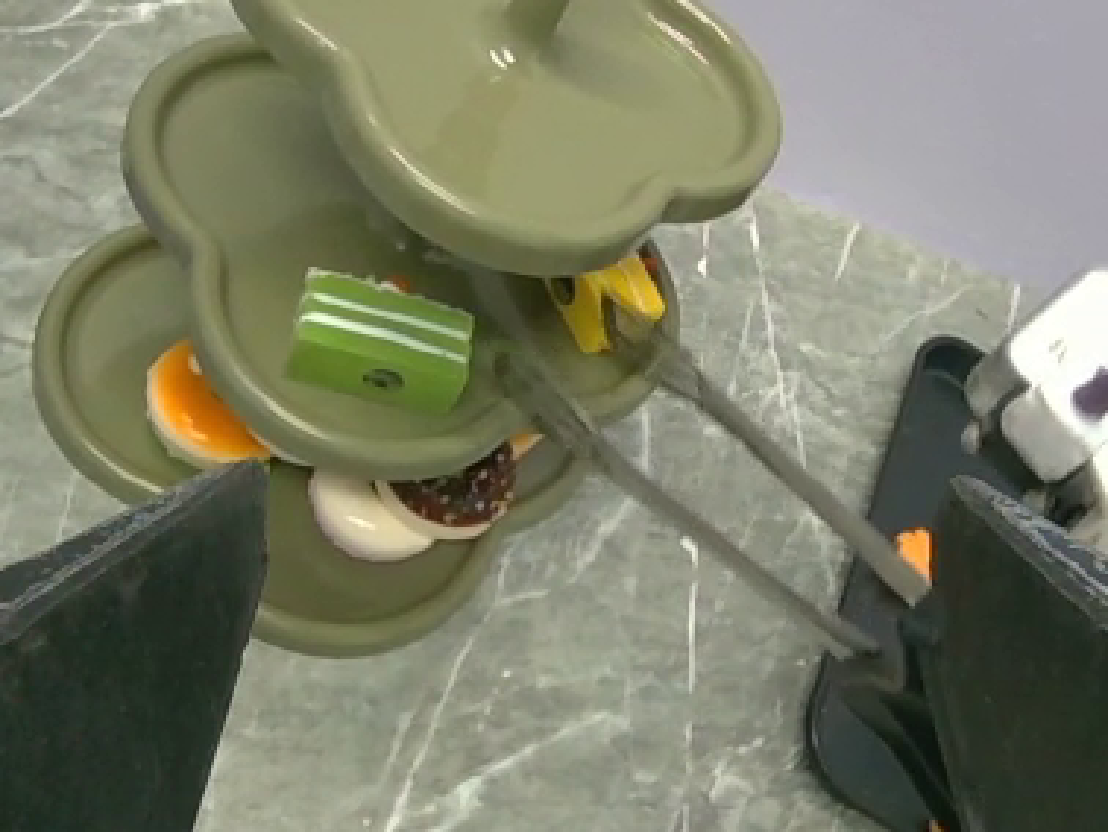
How wide do my fingers need to spread to hold the green pastry?
Answer: 0.044 meters.
what is distance of the green pastry to the camera
Answer: 0.423 meters.
The green pastry: how long?
Answer: 0.066 meters.
camera to the olive stand distance pls
Answer: 0.393 meters.
